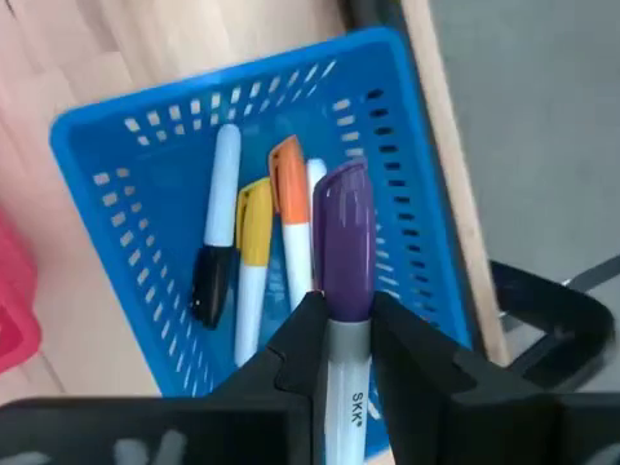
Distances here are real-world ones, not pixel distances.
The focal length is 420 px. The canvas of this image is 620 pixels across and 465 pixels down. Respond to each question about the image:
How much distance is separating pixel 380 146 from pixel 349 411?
104 millimetres

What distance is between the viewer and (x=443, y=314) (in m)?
0.174

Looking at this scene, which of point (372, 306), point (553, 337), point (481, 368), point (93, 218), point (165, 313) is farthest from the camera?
point (553, 337)

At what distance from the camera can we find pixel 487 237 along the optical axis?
49.71 inches

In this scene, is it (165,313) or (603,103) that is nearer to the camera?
(165,313)

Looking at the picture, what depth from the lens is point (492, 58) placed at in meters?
1.162

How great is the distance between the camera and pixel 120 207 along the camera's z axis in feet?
0.475

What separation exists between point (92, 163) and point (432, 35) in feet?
0.529

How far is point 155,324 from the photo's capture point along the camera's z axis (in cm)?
14.0

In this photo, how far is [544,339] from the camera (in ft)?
0.753

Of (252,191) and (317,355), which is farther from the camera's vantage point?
(252,191)

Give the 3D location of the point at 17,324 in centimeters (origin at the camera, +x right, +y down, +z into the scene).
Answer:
(-8.5, 2.7, 12.0)

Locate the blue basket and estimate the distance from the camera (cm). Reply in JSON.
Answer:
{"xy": [138, 123], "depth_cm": 13.5}

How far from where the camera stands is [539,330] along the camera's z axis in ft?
0.807

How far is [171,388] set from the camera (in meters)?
0.140

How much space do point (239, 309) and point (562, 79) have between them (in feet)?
4.596

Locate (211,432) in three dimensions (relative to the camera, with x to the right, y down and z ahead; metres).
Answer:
(-0.008, 0.017, 0.035)

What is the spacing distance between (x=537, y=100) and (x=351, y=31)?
1265 mm
